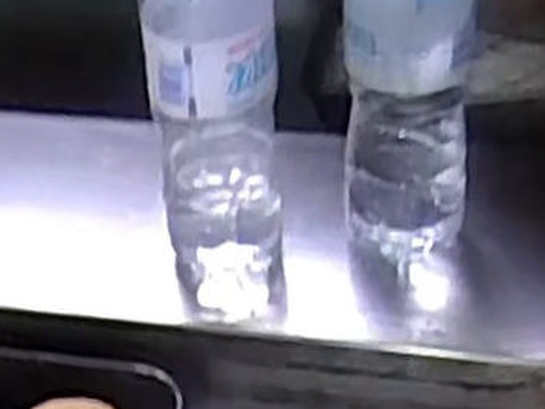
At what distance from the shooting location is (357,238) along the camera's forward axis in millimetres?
674

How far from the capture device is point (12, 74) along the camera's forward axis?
1.430 m

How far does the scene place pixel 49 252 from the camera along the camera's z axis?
675 mm

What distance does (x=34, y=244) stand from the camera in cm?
67.7

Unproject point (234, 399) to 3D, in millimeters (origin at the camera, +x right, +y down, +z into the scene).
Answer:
(-22, 111, 687)

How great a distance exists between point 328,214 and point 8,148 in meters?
0.211

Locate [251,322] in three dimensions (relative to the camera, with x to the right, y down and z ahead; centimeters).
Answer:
(-1.2, 6.5, 66.9)

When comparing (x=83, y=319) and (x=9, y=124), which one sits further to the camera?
(x=9, y=124)

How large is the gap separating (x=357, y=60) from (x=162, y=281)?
17.0 centimetres

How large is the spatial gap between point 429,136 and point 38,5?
0.811m

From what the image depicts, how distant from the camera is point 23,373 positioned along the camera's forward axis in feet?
2.124

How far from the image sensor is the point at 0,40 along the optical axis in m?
1.402

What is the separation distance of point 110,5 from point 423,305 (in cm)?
77.3

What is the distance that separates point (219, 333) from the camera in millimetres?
666

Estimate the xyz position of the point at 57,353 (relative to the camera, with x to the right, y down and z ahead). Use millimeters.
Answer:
(-117, 81, 650)

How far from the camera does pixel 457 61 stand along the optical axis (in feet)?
1.976

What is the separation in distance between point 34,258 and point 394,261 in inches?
7.94

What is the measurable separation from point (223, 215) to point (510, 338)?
171 mm

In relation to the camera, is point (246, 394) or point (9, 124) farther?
point (9, 124)

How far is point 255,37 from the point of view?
22.88 inches
